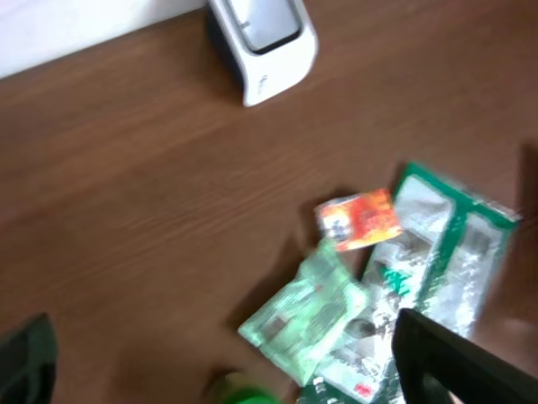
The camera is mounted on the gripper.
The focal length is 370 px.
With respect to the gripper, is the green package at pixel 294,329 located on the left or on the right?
Should be right.

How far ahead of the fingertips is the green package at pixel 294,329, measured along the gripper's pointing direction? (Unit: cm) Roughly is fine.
19 cm ahead.

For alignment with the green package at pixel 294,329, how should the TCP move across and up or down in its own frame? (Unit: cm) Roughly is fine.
It's 7 cm right and 19 cm down in the gripper's frame.

